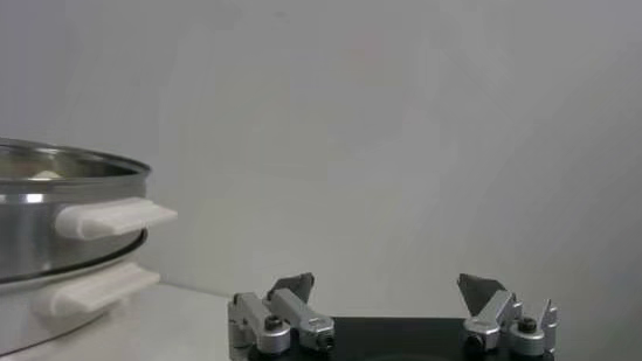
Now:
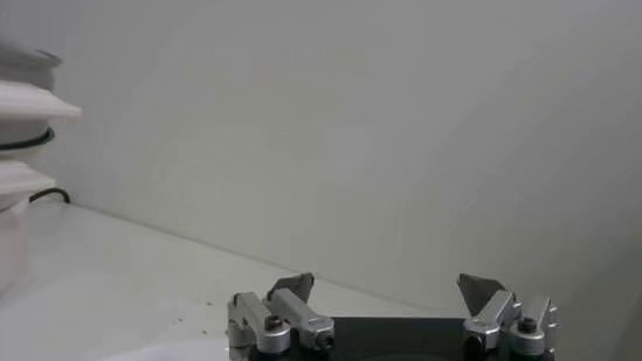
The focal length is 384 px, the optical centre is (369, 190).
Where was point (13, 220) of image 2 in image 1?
[122, 309]
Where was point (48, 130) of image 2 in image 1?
[143, 229]
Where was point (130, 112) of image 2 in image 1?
[188, 191]
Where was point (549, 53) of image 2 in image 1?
[564, 90]
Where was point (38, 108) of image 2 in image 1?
[147, 220]
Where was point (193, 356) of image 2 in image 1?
out of view
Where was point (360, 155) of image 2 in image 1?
[401, 205]
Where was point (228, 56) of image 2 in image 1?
[271, 131]
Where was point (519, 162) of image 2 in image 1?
[552, 194]
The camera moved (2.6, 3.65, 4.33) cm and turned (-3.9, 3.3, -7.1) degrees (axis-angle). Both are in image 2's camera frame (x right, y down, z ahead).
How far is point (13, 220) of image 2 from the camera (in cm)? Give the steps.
In image 1: (122, 309)
Lens distortion: small
Corrected for the turn = (122, 309) rotated by (3.9, -3.3, 7.1) degrees = (82, 252)
Shift in x = 82 - 13 = 69 px
Pixels from centre = 82 - 369 = -287 px
Depth = (focal length × move right - pixels from centre × move ahead) / shift = (384 × 2.6 - (-287) × 4.33) / 69 = (998.4 - (-1242.71)) / 69 = 2241.11 / 69 = 32.5 cm
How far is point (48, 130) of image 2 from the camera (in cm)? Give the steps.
In image 1: (143, 229)
Lens distortion: small
Corrected for the turn = (143, 229) rotated by (3.9, -3.3, 7.1) degrees = (111, 173)
Shift in x = 111 - 48 = 63 px
Pixels from centre = 111 - 369 = -258 px
Depth = (focal length × move right - pixels from centre × move ahead) / shift = (384 × 2.6 - (-258) × 4.33) / 63 = (998.4 - (-1117.14)) / 63 = 2115.54 / 63 = 33.6 cm
